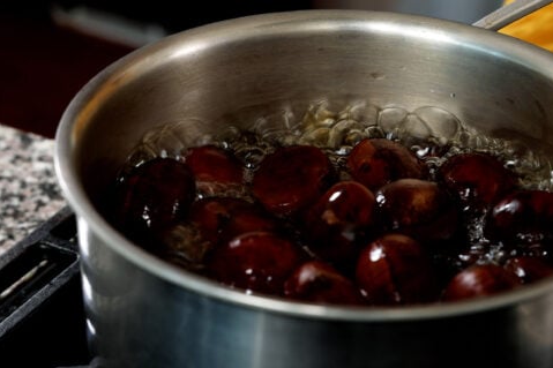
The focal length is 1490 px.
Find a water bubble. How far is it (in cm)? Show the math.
Location: (439, 122)
Edge pixels: (418, 109), (457, 133)
Apparent size = √((457 - 418)² + (133 - 109)²) = 46 px
True size ≈ 1.7 cm
Distance from the camera = focal length · true size / apparent size = 1490 · 1.7 / 46 = 55.1 cm
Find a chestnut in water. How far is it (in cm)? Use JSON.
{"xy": [540, 225], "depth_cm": 47.7}
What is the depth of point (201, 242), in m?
0.48
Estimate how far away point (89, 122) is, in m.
0.48
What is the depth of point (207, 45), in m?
0.52
